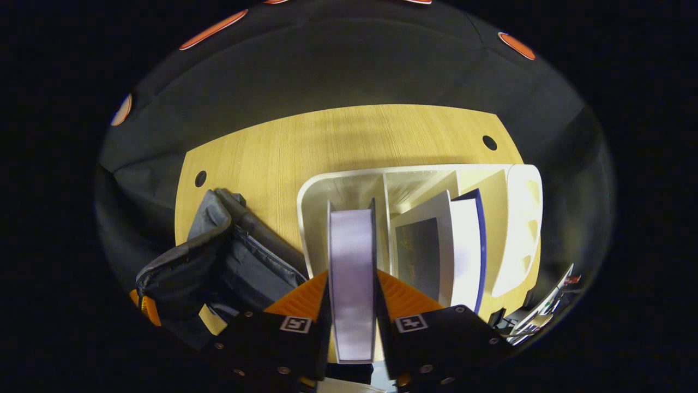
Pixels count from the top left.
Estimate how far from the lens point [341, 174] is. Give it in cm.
15.2 centimeters
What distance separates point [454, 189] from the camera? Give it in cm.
16.3 centimeters
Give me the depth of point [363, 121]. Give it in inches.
14.8 inches
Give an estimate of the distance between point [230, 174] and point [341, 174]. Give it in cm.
36.4 centimeters
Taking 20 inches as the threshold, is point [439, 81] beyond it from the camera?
nope
